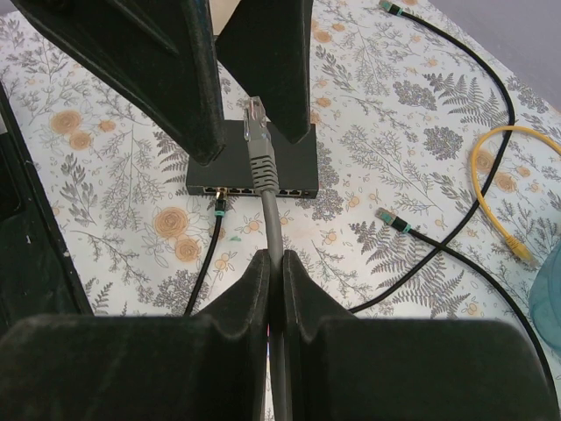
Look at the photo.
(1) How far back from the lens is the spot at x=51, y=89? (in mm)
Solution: 484
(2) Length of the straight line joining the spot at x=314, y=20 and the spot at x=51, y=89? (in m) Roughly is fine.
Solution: 0.42
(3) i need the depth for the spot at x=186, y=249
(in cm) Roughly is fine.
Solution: 40
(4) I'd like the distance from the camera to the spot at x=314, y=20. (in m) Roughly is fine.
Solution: 0.58
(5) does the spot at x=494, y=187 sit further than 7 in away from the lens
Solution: Yes
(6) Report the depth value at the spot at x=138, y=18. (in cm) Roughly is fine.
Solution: 11
